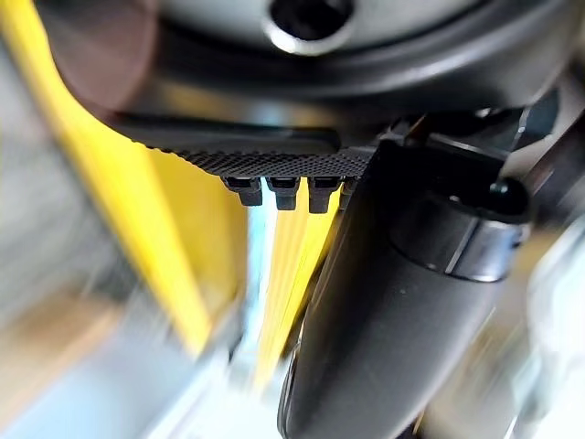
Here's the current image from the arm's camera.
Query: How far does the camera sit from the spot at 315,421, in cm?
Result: Roughly 9 cm.
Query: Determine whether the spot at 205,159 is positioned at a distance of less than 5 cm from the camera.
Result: Nope.
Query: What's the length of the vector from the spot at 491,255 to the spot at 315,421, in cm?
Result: Roughly 7 cm.
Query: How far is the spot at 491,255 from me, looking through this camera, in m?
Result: Roughly 0.05 m.
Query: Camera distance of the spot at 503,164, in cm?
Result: Roughly 5 cm.
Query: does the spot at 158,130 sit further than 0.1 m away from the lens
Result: Nope.
